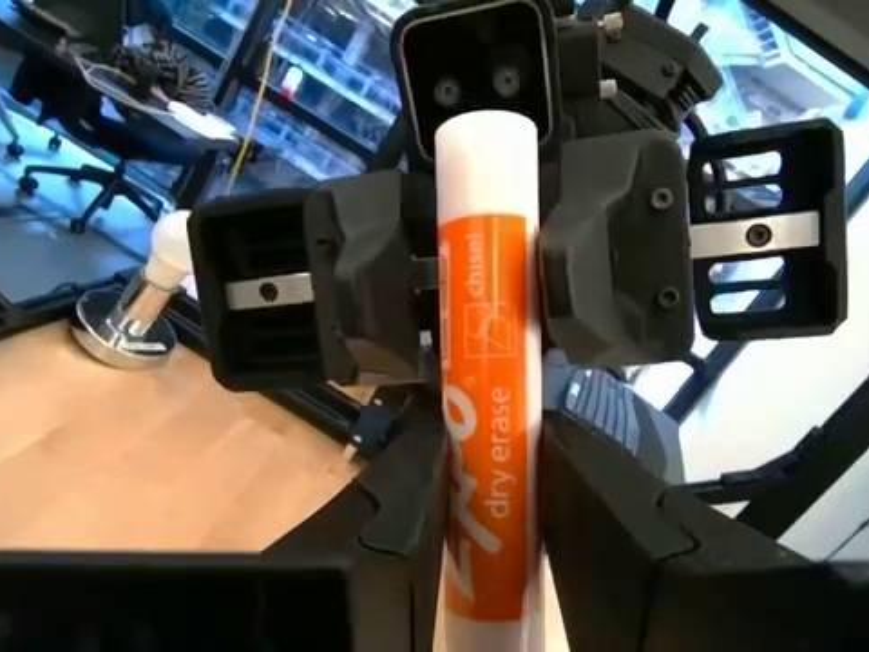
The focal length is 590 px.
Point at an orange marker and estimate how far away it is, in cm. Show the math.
Pixel: (487, 138)
Edges: (442, 382), (539, 380)
Size in pixels = √((539 − 442)² + (382 − 380)²) = 97 px
True size ≈ 1.6 cm
Distance = focal length × true size / size in pixels = 590 × 1.6 / 97 = 9.7 cm
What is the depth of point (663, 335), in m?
0.156
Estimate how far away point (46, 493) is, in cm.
39.9
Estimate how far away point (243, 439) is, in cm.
57.0
